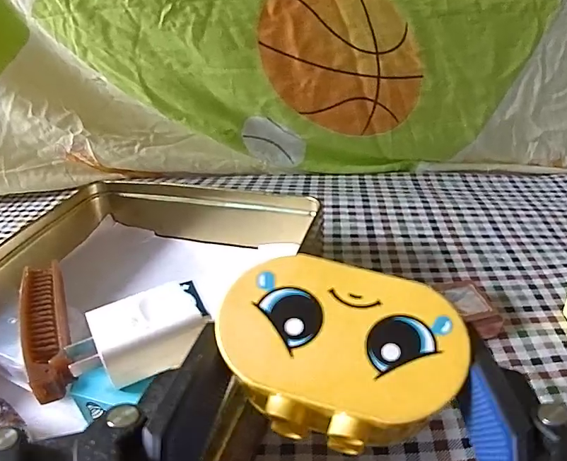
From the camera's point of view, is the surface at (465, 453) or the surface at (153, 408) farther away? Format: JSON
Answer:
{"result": "surface at (465, 453)"}
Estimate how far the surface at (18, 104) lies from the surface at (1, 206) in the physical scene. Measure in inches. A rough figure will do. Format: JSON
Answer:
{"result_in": 5}
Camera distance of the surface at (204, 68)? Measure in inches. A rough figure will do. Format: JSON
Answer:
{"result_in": 15}
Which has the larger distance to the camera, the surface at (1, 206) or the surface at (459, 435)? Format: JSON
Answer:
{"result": "surface at (1, 206)"}
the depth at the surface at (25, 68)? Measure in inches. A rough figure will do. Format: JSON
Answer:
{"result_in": 15}
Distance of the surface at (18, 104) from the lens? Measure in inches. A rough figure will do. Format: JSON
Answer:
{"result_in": 15}
